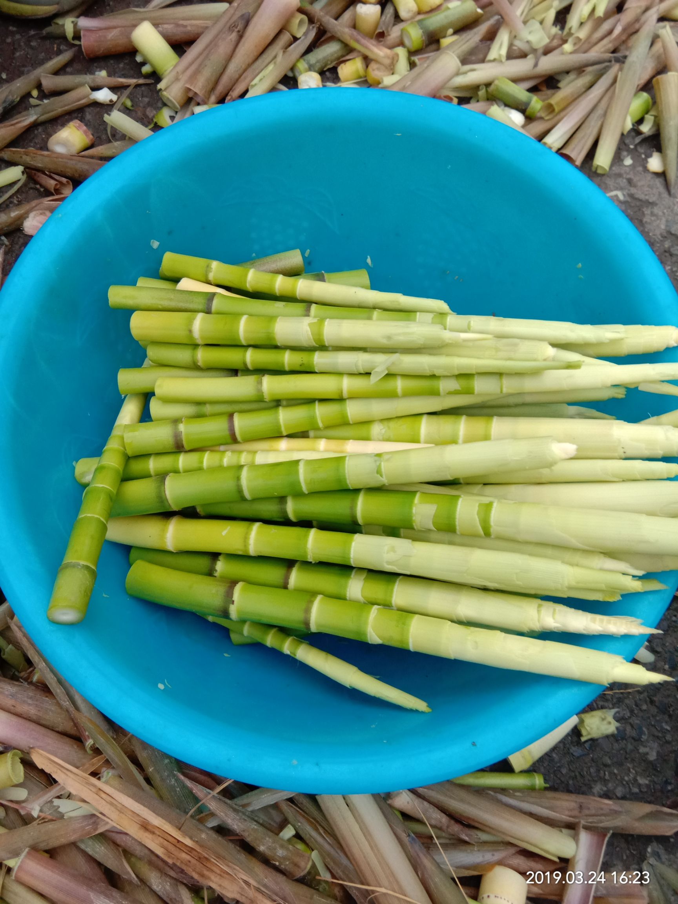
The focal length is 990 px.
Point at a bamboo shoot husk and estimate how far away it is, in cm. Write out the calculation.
Pixel: (622, 97)
Endpoints: (596, 172), (655, 13)
Size in the image = √((655 - 596)² + (172 - 13)²) = 170 px
True size ≈ 13.1 cm
Distance = focal length · true size / size in the image = 990 · 13.1 / 170 = 76.3 cm
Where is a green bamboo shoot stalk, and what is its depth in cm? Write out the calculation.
Pixel: (379, 628)
Endpoints: (126, 583), (668, 678)
Size in the image = √((668 - 126)² + (678 - 583)²) = 550 px
True size ≈ 29.4 cm
Distance = focal length · true size / size in the image = 990 · 29.4 / 550 = 52.9 cm
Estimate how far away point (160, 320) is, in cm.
58.4
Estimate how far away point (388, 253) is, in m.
0.670
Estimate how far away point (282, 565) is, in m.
0.565
